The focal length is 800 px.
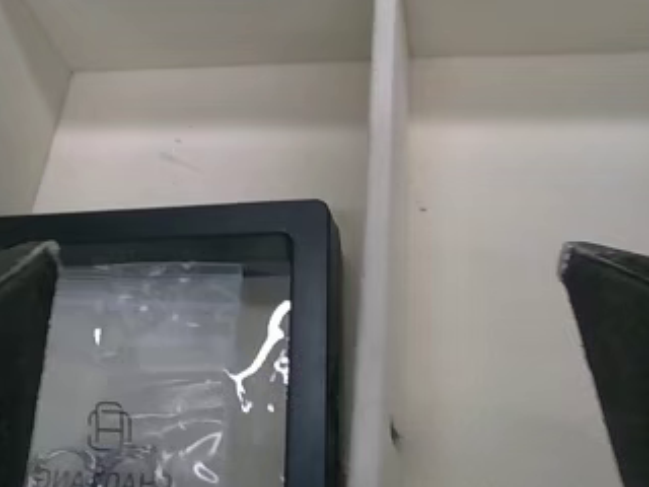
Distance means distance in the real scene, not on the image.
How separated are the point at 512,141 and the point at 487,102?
0.010 m

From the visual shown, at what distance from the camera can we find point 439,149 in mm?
163

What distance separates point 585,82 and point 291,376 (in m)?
0.088

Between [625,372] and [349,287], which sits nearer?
[625,372]

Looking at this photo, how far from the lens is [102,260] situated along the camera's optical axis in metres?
0.146

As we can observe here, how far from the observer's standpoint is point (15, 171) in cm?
16.3

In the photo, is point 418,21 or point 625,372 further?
point 418,21

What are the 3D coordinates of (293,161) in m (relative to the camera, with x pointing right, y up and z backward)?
(-0.007, 0.017, -0.166)

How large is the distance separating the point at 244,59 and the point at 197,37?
1.2 cm

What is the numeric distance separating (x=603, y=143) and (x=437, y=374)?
56 millimetres

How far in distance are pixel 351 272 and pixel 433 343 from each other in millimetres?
20

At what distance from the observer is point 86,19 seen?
167mm

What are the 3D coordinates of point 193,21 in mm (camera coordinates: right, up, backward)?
(-28, 47, -166)

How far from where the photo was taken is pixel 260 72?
0.177m

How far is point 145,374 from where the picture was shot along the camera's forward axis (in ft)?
0.461

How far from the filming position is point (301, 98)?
172 mm

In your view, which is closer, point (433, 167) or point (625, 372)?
point (625, 372)

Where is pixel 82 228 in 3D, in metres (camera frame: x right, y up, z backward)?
(-0.045, 0.003, -0.144)

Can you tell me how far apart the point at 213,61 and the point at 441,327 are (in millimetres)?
78

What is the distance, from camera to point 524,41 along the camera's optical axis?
0.166 m

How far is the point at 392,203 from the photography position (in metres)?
0.125
